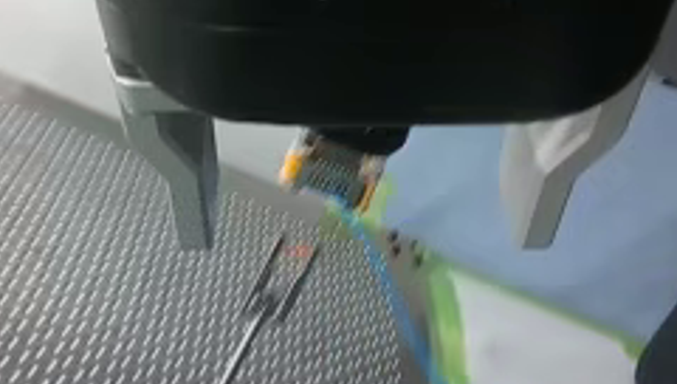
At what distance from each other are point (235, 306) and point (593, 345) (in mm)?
478

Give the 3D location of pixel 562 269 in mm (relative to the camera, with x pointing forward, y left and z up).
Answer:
(1185, -304, -106)

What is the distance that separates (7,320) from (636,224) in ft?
3.05

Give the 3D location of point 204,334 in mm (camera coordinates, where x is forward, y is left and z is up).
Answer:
(703, 111, -118)

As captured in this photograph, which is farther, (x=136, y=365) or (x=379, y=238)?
(x=379, y=238)

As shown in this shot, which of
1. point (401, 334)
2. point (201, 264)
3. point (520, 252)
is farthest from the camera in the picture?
point (520, 252)

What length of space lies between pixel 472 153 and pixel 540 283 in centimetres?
22.5

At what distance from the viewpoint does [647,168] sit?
1321mm

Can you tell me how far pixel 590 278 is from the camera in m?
1.19

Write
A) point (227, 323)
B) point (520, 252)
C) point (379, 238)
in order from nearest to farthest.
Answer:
point (227, 323)
point (379, 238)
point (520, 252)

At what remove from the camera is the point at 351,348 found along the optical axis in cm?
78.1

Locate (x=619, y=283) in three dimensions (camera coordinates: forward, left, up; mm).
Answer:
(1190, -381, -125)

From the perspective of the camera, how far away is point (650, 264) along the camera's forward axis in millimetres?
1223

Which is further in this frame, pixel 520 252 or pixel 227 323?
pixel 520 252

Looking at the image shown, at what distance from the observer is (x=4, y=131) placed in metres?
0.82

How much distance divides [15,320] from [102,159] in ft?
0.88

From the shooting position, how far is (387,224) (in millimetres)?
1163

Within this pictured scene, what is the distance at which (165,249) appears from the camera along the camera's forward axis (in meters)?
0.78

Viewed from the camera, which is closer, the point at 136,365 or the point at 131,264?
the point at 136,365

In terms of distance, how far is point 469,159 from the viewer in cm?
127.0

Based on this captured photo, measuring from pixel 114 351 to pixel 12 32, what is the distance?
0.81 meters

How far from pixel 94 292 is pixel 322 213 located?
34.7 centimetres

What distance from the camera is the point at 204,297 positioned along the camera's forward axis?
2.440ft
